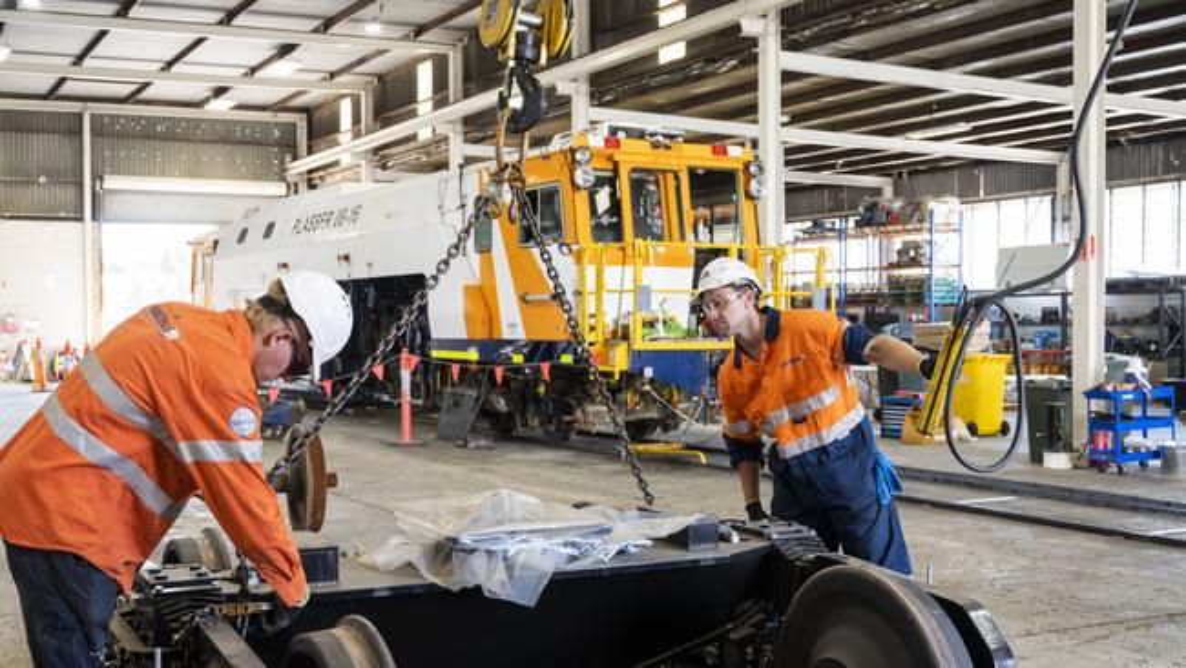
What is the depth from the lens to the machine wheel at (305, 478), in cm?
424.6
